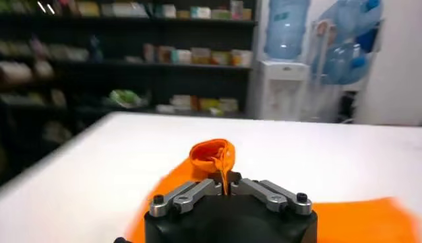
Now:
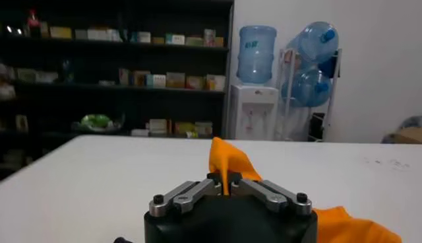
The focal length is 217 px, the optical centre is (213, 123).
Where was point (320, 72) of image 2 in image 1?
[356, 46]
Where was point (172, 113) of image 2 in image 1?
[196, 90]
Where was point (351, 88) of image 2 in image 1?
[391, 63]
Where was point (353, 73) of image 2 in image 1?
[396, 47]
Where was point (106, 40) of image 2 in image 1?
[132, 15]
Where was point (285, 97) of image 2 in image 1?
[315, 74]
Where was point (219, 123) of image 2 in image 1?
[244, 101]
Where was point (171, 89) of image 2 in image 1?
[196, 65]
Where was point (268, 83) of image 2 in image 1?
[297, 59]
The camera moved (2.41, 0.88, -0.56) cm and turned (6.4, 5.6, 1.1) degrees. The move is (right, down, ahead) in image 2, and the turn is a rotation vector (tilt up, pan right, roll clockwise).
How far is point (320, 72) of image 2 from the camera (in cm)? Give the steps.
In image 1: (356, 46)
Lens distortion: small
Without the rotation = (356, 46) rotated by (-6.4, -5.6, -1.1) degrees = (322, 73)
Parallax in x = 322 - 320 = 2 px, too small to triangulate
Estimated depth ≈ 164.7 cm
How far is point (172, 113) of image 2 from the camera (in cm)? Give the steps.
In image 1: (196, 90)
Lens distortion: small
Without the rotation = (196, 90) rotated by (-6.4, -5.6, -1.1) degrees = (174, 115)
Parallax in x = 174 - 172 = 2 px, too small to triangulate
Estimated depth ≈ 188.1 cm
